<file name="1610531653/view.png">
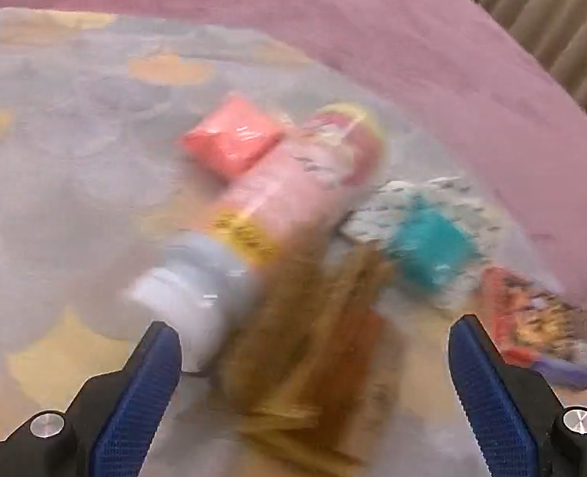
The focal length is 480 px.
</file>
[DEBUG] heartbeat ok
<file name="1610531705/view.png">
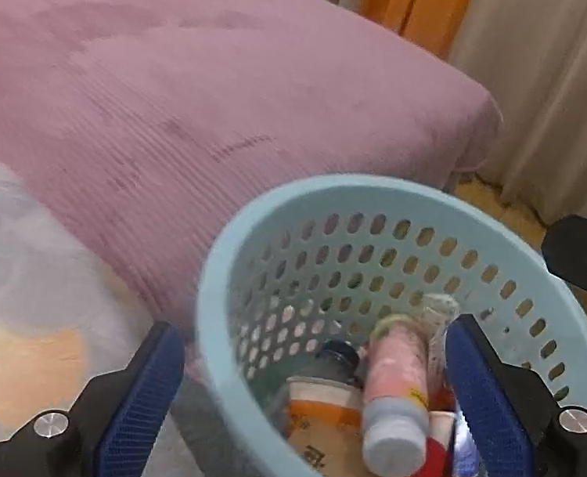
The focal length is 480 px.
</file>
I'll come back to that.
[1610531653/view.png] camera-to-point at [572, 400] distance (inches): 9.9
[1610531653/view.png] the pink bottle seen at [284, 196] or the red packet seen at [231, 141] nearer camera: pink bottle
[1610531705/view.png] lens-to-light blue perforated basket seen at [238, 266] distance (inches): 10.6
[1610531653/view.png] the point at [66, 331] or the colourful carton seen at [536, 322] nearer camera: point at [66, 331]
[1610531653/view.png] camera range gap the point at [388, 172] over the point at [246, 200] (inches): 4.8
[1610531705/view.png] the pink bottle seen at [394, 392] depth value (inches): 12.6
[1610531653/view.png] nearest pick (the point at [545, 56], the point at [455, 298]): point at [455, 298]
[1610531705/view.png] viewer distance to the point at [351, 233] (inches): 14.9
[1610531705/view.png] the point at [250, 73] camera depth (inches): 32.5
